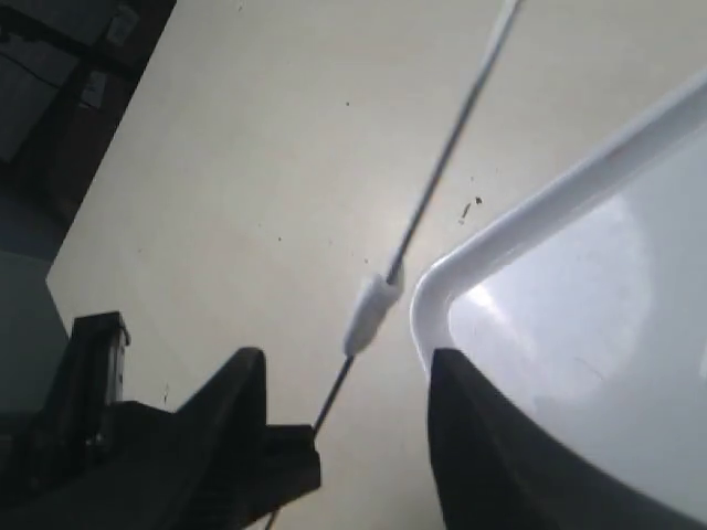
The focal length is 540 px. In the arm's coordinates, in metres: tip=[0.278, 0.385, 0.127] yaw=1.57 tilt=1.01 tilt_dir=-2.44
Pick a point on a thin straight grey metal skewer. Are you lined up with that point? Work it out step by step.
Thin straight grey metal skewer: pixel (502, 27)
Where the gripper would land if it went straight down: (596, 414)
Error right in the picture ≈ -0.025 m
Error up in the picture ≈ 0.204 m
Picture right, in the arm's axes = (cos(yaw), sin(yaw)) = (cos(1.57), sin(1.57)) = (0.001, 1.000)
Picture up, in the arm's axes = (-sin(yaw), cos(yaw)) = (-1.000, 0.001)
Move = error right · picture right + error up · picture up = -0.025 · (0.001, 1.000) + 0.204 · (-1.000, 0.001) = (-0.204, -0.025) m
Target = tip + move = (0.278, 0.385) + (-0.204, -0.025) = (0.074, 0.360) m
Length of the move = √((-0.204)² + (-0.025)²) = 0.206 m
Lined up (within 0.02 m)? 0.206 ≥ 0.02, so no
